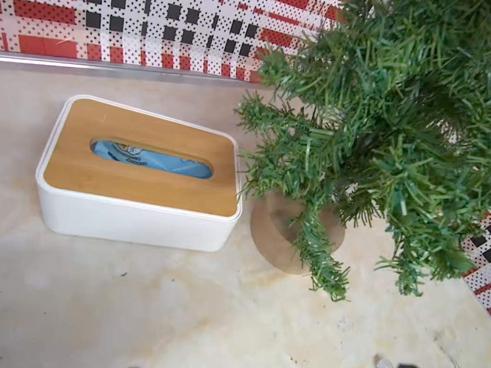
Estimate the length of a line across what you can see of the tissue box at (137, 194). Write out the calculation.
Actual size ≈ 13.4 cm
Edge pixels: (132, 241), (148, 111)
Size in the image = √((148 − 132)² + (241 − 111)²) = 131 px
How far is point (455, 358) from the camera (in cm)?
41.6
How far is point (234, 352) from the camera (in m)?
0.304
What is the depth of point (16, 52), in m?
0.430
